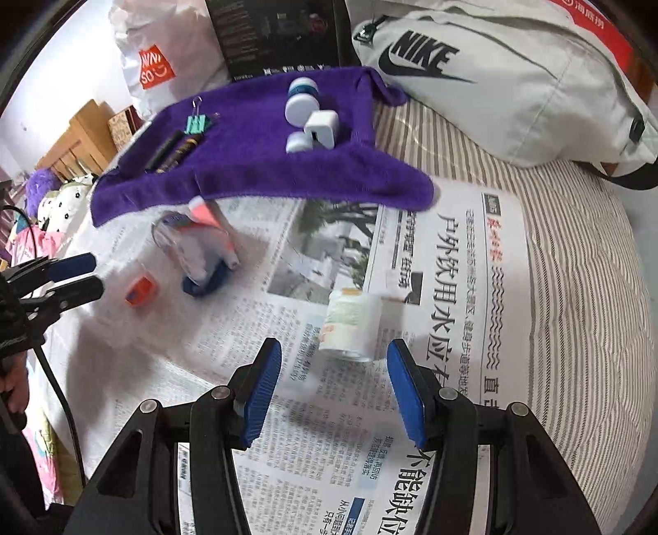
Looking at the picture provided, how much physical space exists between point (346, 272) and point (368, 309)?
4.0 cm

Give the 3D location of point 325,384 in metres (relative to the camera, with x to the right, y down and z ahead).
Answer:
(-0.005, 0.057, 0.129)

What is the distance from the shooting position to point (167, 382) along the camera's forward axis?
4.96 inches

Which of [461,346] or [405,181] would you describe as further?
[405,181]

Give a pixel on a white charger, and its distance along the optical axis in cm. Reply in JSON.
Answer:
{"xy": [323, 129], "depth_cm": 19.1}

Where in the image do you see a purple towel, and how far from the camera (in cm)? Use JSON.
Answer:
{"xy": [263, 165], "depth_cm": 16.7}

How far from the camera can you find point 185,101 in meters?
0.278

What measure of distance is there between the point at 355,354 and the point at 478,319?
0.080 metres

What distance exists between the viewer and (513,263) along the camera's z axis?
14.3cm

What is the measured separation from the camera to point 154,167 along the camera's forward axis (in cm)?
23.9

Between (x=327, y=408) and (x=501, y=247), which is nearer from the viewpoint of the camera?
(x=327, y=408)

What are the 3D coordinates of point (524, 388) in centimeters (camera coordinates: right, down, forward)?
(11.9, 6.8, 11.4)

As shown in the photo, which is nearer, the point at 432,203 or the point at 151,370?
the point at 151,370

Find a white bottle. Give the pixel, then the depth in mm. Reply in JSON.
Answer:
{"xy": [300, 103], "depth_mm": 205}

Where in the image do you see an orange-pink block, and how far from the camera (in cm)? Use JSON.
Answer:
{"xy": [140, 291], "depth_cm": 15.4}

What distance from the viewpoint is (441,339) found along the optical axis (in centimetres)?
13.5

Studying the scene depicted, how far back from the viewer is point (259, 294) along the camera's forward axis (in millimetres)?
160

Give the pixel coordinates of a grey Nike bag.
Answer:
[494, 74]

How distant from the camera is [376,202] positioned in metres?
0.178

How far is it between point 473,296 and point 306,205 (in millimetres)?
136

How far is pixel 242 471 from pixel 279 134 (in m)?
0.291

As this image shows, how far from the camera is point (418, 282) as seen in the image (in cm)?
15.1

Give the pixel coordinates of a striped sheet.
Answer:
(576, 268)
